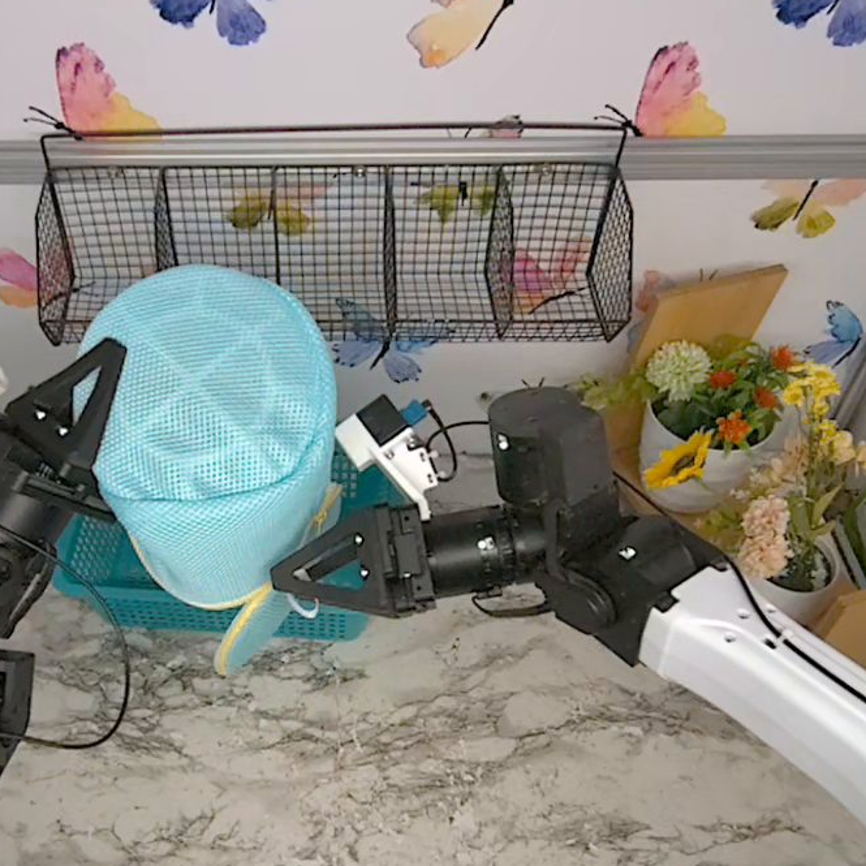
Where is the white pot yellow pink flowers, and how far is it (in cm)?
(778, 517), 87.0 cm
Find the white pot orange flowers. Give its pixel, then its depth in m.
(709, 410), 0.992 m
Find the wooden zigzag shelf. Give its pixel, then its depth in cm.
(729, 309), 99.9 cm
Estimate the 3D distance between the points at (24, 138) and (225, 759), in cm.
63.5
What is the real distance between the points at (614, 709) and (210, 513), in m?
0.599
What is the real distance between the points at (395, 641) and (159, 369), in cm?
54.2
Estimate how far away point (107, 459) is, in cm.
58.9
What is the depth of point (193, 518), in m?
0.572
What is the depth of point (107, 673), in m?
1.033
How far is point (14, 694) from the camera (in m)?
0.603
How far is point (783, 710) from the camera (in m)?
0.507
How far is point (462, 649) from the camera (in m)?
1.055
